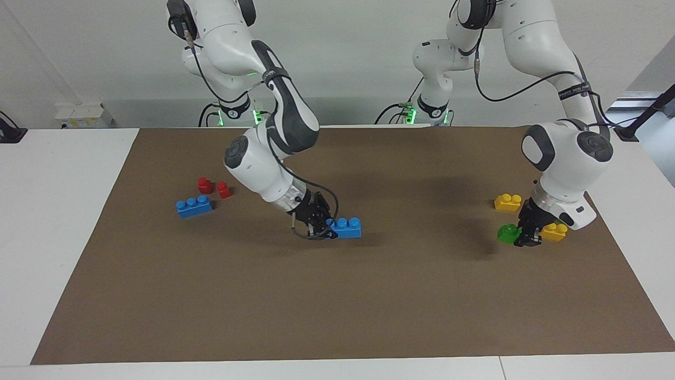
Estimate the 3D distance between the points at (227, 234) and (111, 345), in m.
0.377
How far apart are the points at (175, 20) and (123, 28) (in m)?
1.047
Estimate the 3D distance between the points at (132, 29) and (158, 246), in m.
1.183
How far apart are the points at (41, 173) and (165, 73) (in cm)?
86.7
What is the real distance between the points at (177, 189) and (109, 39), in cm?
104.6
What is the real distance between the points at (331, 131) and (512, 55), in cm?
65.0
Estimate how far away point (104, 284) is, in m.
0.877
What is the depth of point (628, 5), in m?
1.540
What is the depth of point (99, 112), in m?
1.858
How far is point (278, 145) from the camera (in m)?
0.680
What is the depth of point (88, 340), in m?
0.797
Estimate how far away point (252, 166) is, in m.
0.620
